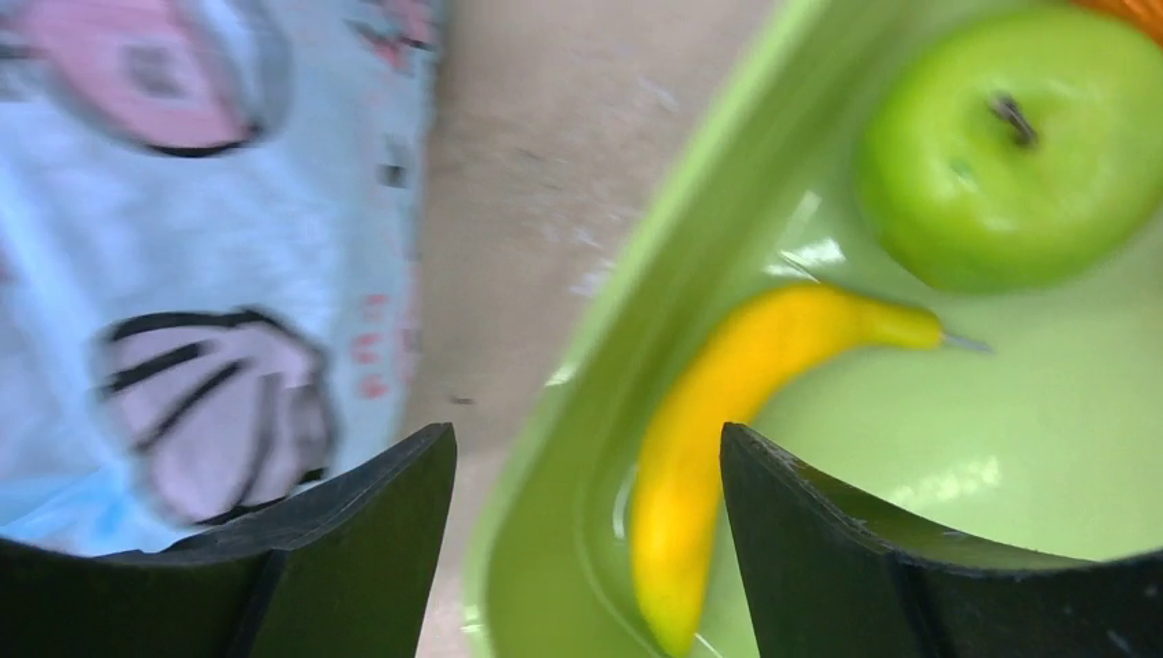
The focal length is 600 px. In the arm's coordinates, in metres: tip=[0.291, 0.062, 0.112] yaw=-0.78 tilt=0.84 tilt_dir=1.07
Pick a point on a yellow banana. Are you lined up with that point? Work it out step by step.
Yellow banana: pixel (805, 321)
Spot straight below the gripper: (660, 397)
Error right in the image ≈ 0.055 m
Error up in the image ≈ 0.031 m
Image right, in the arm's axes = (cos(yaw), sin(yaw)) = (cos(-0.78), sin(-0.78)) = (0.711, -0.703)
Image up, in the arm's axes = (-sin(yaw), cos(yaw)) = (0.703, 0.711)
Move = error right × image right + error up × image up = 0.055 × (0.711, -0.703) + 0.031 × (0.703, 0.711) = (0.061, -0.017) m
Target = tip + move = (0.291, 0.062) + (0.061, -0.017) = (0.352, 0.045) m
Length of the move = √(0.061² + (-0.017)²) = 0.063 m
Lined up (within 0.02 m)? 0.063 ≥ 0.02, so no
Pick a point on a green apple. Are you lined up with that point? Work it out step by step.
Green apple: pixel (1011, 150)
Spot straight below the gripper: (660, 397)
Error right in the image ≈ 0.103 m
Error up in the image ≈ 0.074 m
Image right, in the arm's axes = (cos(yaw), sin(yaw)) = (cos(-0.78), sin(-0.78)) = (0.711, -0.703)
Image up, in the arm's axes = (-sin(yaw), cos(yaw)) = (0.703, 0.711)
Move = error right × image right + error up × image up = 0.103 × (0.711, -0.703) + 0.074 × (0.703, 0.711) = (0.125, -0.020) m
Target = tip + move = (0.291, 0.062) + (0.125, -0.020) = (0.416, 0.042) m
Length of the move = √(0.125² + (-0.020)²) = 0.127 m
Lined up (within 0.02 m)? 0.127 ≥ 0.02, so no
